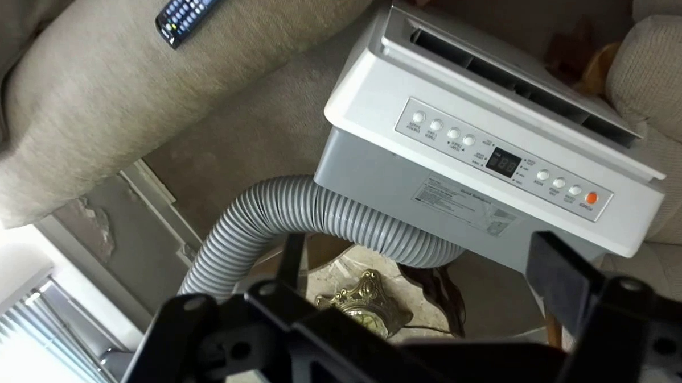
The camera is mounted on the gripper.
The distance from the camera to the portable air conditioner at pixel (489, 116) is 0.537 m.
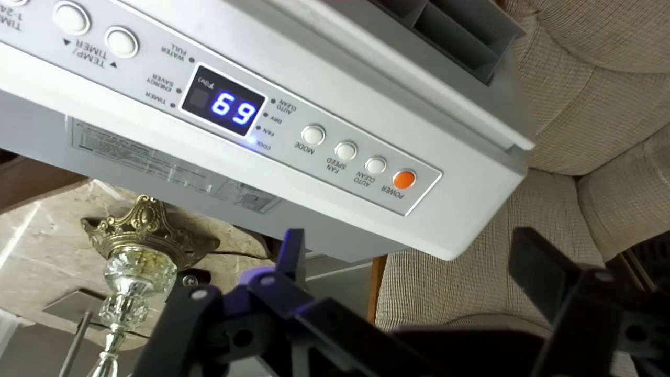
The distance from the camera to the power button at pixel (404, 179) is 0.287 m.
